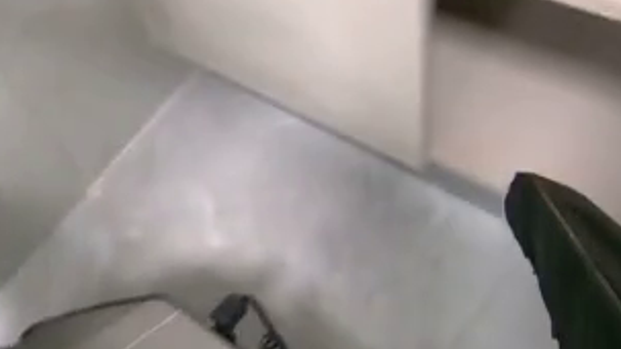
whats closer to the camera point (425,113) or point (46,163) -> Point (425,113).
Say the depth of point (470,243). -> 85.8 cm.
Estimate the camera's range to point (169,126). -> 101.9 cm.
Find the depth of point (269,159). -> 96.3 cm.
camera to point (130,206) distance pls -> 96.8 cm.
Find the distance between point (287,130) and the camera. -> 97.6 cm.
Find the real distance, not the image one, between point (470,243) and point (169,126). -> 47.0 cm.
